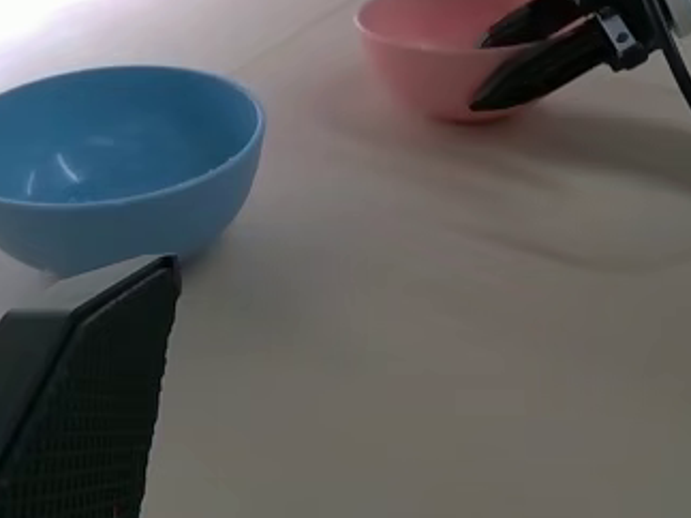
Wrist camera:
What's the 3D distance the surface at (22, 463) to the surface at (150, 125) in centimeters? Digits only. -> 36.4
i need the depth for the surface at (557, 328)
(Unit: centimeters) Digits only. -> 31.1
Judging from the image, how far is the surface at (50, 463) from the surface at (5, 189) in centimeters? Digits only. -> 33.4
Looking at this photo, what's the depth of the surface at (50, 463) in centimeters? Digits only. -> 7.0
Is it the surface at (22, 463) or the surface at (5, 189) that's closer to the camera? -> surface at (22, 463)
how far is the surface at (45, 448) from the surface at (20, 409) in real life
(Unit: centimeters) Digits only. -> 0.4
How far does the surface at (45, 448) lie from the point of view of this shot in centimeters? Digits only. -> 6.9
